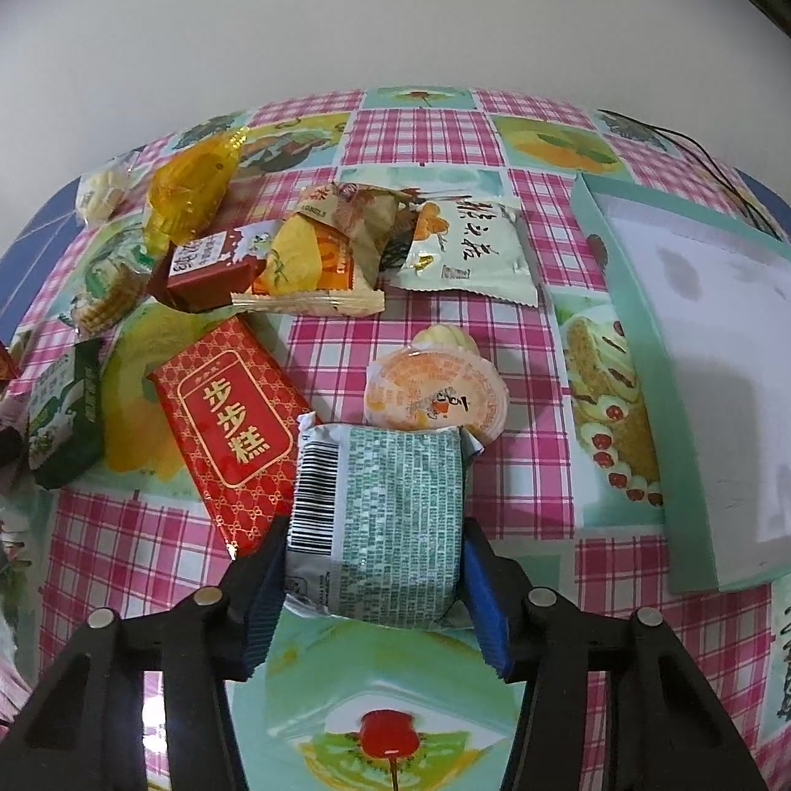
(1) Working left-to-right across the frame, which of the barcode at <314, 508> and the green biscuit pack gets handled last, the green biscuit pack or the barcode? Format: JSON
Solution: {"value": "the barcode"}
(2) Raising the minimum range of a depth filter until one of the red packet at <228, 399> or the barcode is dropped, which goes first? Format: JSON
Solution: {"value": "the barcode"}
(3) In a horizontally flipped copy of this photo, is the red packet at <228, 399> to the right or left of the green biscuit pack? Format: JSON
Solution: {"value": "left"}
